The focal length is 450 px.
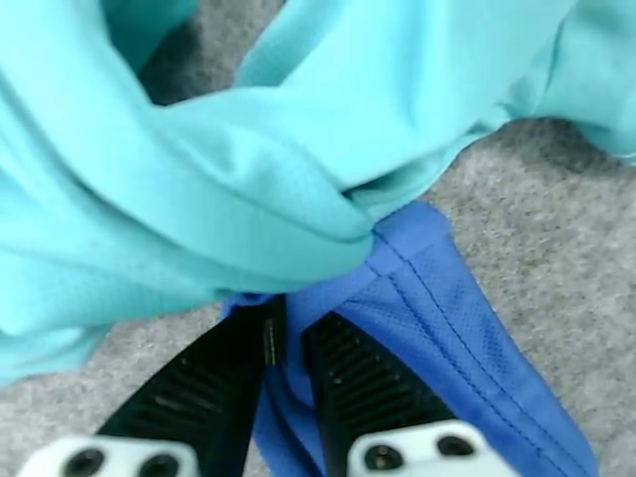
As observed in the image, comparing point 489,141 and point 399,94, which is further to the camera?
point 489,141

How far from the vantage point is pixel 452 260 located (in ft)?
0.383

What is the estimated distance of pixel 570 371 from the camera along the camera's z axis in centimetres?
13.5

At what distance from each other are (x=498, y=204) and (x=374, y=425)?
0.213ft

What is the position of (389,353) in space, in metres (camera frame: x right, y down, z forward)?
(0.018, 0.027, 0.100)

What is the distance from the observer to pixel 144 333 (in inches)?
4.83

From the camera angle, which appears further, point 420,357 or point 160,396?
point 420,357

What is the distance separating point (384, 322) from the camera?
11.9 centimetres

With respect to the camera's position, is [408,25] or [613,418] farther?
[613,418]

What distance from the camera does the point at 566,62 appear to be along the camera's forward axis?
0.274ft

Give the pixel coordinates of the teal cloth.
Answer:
[200,179]

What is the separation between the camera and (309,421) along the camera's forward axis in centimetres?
12.9

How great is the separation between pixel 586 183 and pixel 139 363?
0.418 feet

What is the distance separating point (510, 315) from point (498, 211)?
0.032 meters

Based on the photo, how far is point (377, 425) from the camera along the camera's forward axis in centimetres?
8.2

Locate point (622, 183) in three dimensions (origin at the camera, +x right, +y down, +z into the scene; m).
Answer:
(0.080, -0.013, 0.115)

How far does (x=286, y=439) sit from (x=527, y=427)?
69 mm

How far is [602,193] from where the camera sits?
0.381 ft

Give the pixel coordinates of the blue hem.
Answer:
(447,329)
